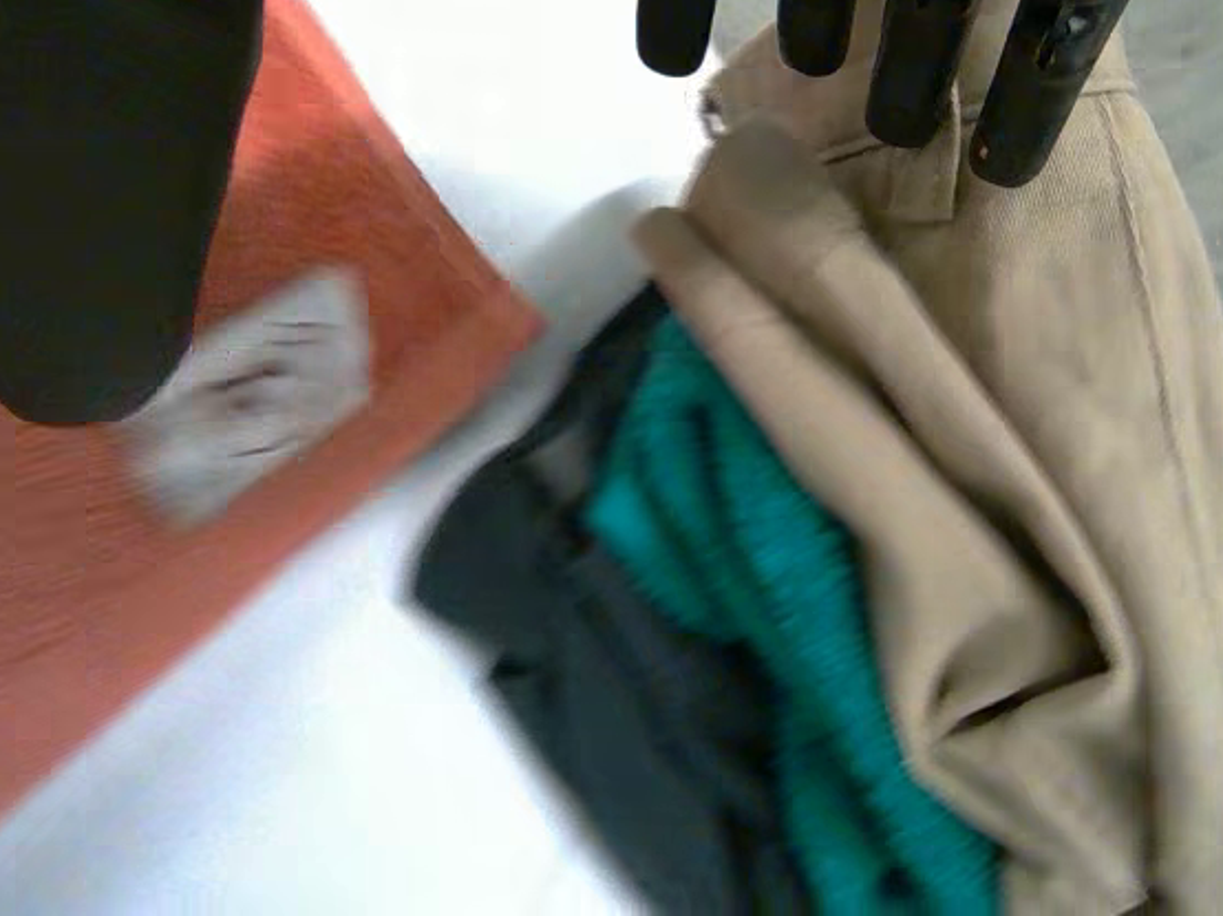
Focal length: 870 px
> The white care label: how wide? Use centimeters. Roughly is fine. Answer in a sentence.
I'd say 3 cm.
